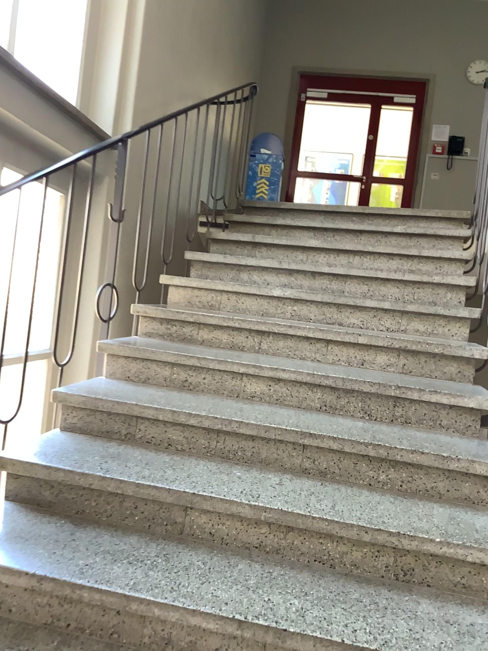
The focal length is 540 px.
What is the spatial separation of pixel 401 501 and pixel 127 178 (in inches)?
89.0

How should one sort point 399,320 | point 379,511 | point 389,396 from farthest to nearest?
point 399,320
point 389,396
point 379,511

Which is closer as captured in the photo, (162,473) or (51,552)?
(51,552)

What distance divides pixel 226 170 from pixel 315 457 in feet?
8.25

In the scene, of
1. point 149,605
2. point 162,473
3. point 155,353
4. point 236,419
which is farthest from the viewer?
point 155,353

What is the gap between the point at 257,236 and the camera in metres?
3.58

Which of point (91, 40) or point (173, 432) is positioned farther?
point (91, 40)

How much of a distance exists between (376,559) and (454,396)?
763mm

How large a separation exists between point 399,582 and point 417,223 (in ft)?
8.37

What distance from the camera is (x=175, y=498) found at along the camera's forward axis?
1622 millimetres

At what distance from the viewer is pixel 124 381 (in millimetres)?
2346

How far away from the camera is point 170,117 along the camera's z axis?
2.91 meters

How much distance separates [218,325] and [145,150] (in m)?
1.31

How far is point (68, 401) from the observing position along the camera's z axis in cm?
202

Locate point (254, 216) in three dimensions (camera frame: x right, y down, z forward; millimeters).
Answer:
(78, -718, 3805)

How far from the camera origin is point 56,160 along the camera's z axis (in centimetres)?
242

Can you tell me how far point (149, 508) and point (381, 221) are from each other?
2.53 meters

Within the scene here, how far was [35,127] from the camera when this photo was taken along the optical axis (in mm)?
2215

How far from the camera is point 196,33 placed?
407cm

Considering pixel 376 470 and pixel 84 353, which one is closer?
pixel 376 470

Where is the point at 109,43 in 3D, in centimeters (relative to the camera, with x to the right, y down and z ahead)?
(-73, -150, 295)

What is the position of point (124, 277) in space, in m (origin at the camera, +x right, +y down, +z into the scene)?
(-0.60, -0.21, 2.73)

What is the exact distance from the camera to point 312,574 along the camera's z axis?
151 cm
